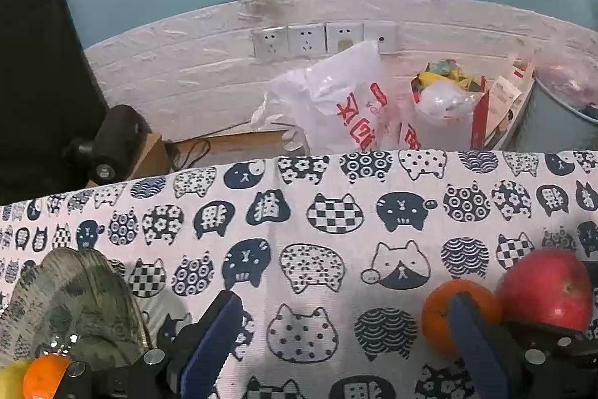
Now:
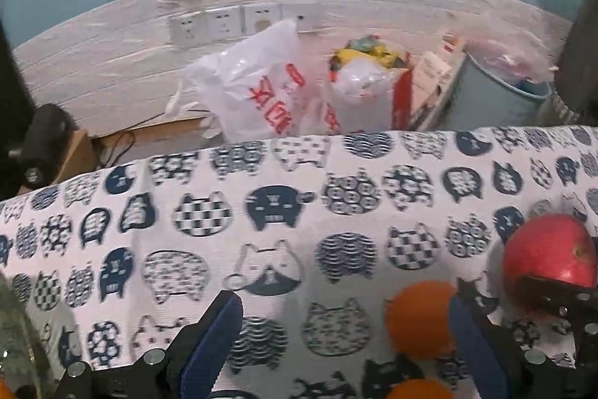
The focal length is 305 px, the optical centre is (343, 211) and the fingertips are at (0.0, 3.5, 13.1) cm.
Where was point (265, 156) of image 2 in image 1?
[391, 165]
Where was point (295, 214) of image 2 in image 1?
[420, 218]
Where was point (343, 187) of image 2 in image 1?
[460, 197]
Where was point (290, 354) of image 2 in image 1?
[419, 342]
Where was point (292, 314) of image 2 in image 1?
[421, 307]
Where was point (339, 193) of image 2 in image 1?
[457, 202]
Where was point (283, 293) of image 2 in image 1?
[414, 287]
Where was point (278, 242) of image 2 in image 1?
[408, 242]
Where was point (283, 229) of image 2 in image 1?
[411, 231]
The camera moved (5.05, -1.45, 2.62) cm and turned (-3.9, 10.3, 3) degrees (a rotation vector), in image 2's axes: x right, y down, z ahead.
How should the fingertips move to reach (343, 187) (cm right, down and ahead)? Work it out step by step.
In image 1: (460, 197)
Lens distortion: too large to triangulate
Depth ≈ 22.2 cm
Right of the camera = (x - centre x) · depth / focal length = (343 - 343) · 22.2 / 305 = 0.0 cm
Down from the camera = (y - centre y) · depth / focal length = (187 - 211) · 22.2 / 305 = -1.7 cm
Offset = (right, down, depth) - fingertips = (0.0, -1.7, 22.2) - (0.0, 3.5, 13.1) = (0.0, -5.2, 9.1) cm
Would the fingertips close on that exact spot? no
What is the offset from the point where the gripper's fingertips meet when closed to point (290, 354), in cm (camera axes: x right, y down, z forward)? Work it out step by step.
In image 1: (419, 342)
Lens distortion: too large to triangulate
Depth ≈ 16.2 cm
Right of the camera ≈ -3.1 cm
Down from the camera ≈ 8.3 cm
Offset = (right, down, depth) - fingertips = (-3.1, 8.3, 16.2) - (0.0, 3.5, 13.1) = (-3.1, 4.8, 3.1) cm
Would the fingertips close on that exact spot? no
